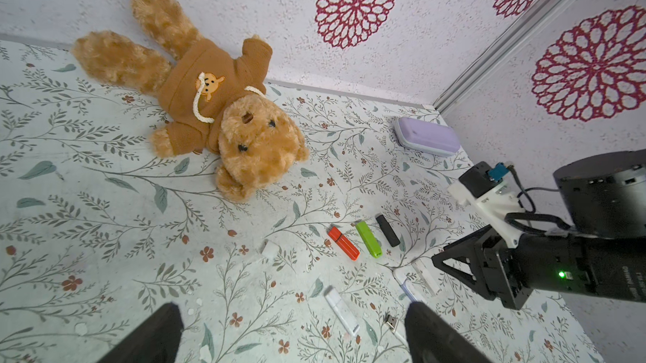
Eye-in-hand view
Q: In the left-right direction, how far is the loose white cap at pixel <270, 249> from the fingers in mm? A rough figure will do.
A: left: 39
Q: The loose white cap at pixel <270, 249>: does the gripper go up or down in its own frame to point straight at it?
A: down
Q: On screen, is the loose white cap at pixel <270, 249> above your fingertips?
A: yes
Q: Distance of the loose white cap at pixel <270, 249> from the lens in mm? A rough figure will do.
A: 326
